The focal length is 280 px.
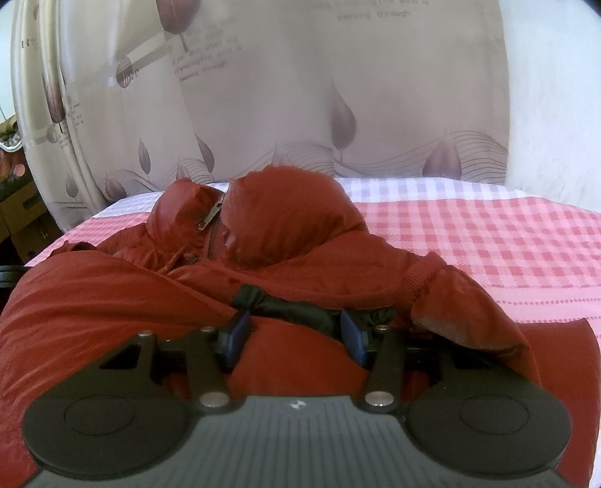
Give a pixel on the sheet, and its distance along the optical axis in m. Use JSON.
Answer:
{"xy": [488, 244], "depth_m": 0.236}

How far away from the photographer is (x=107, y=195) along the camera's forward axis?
65.8cm

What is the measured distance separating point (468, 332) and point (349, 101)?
332 mm

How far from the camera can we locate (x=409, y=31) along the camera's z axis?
0.230 meters

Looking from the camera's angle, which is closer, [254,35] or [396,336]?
[396,336]

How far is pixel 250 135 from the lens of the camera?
1.357 feet

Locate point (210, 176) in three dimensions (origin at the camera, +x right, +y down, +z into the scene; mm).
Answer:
(-167, -139, 504)

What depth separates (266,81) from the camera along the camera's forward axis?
0.338 m

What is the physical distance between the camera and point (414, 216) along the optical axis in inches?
11.97

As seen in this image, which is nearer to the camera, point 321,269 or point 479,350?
point 479,350

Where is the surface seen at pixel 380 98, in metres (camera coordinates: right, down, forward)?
(0.102, -0.189, 0.306)

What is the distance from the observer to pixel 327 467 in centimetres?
3.8

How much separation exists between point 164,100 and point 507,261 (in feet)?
1.917

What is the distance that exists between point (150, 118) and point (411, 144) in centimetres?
50.1

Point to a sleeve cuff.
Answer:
[417,281]

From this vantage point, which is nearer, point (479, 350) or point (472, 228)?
point (479, 350)

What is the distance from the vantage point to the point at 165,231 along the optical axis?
0.742ft

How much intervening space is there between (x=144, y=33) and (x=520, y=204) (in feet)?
2.230

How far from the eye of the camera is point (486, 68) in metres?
0.225
